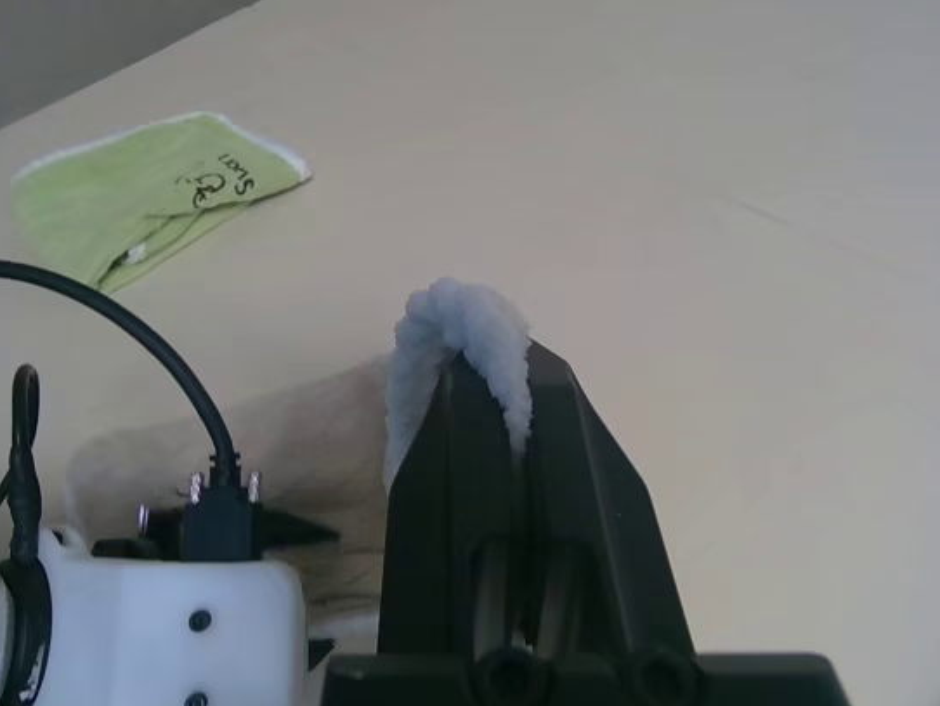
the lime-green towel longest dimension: 16 centimeters
